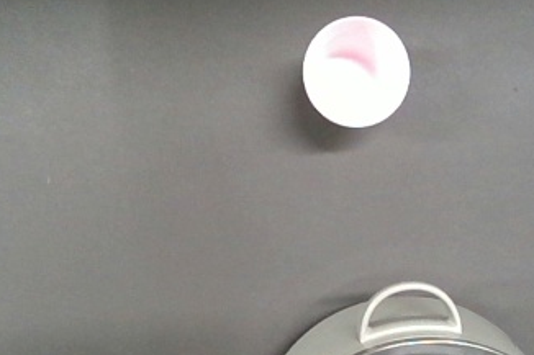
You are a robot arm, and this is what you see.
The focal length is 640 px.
the pink cup real width - 7.9 centimeters.
the pink cup depth - 52.0 centimeters.
